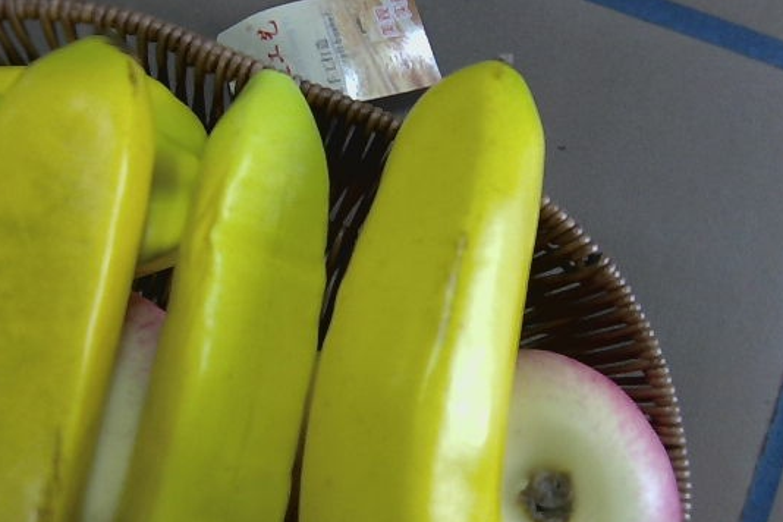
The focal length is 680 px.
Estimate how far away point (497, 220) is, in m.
0.146
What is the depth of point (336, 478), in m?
0.135
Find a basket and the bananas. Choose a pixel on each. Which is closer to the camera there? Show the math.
Basket: at (609, 332), depth ≈ 20.6 cm
Bananas: at (417, 346), depth ≈ 13.6 cm
Depths: 13.6 < 20.6
Answer: bananas
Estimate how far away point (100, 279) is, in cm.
12.7
